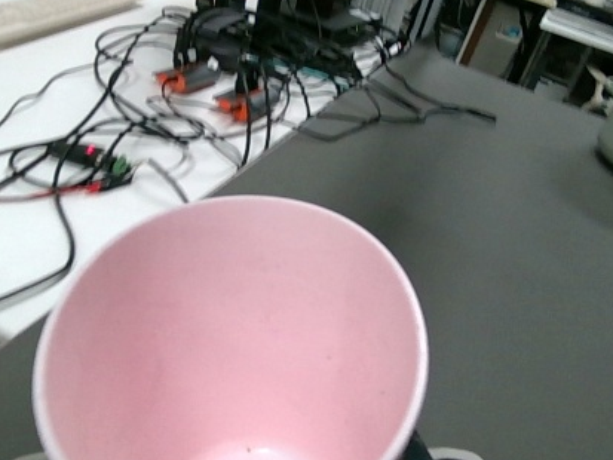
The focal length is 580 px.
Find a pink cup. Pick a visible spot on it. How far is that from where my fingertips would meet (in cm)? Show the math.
Where the fingertips would meet: pixel (253, 438), depth ≈ 16.4 cm
Pink cup: pixel (230, 367), depth ≈ 15.3 cm
Ahead = object depth − fingertip depth = 15.3 − 16.4 = -1.1 cm
Right of the fingertips ≈ -0.5 cm
Down from the fingertips ≈ -2.3 cm
Straight-line distance = √(ahead² + right² + down²) = √((-1.1)² + (-0.5)² + (-2.3)²) = 2.6 cm
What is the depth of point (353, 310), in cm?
13.1
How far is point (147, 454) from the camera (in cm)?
14.4
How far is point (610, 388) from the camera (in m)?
0.530
